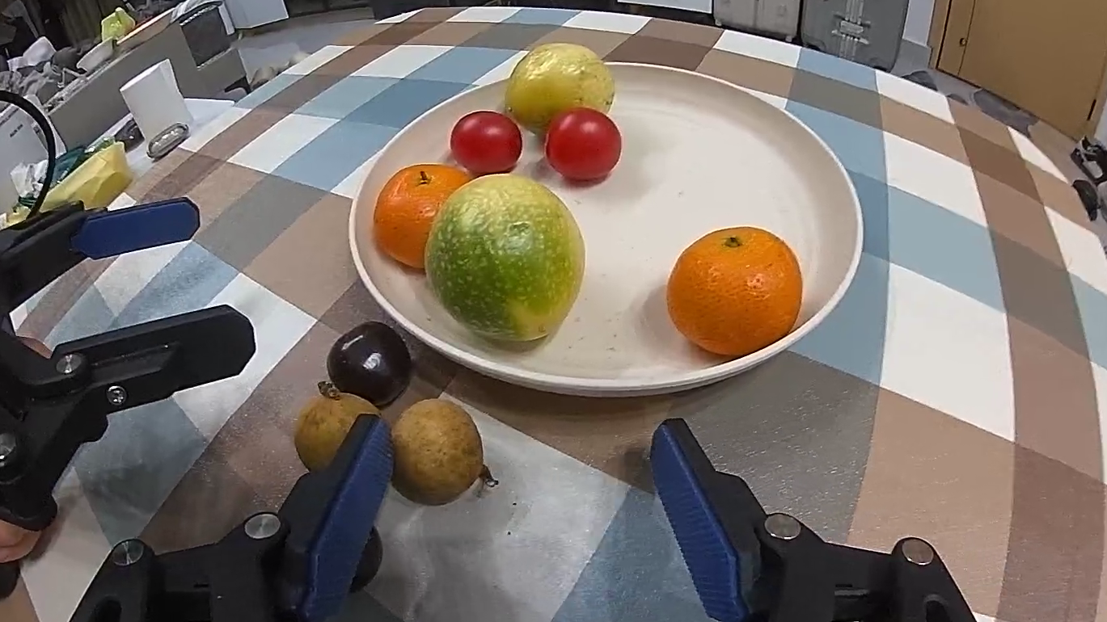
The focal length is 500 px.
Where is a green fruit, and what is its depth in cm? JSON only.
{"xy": [504, 245], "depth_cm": 14.0}
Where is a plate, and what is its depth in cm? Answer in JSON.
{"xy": [711, 157], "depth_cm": 22.8}
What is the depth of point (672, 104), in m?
0.255
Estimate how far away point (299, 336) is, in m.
0.191
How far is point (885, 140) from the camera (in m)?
0.239
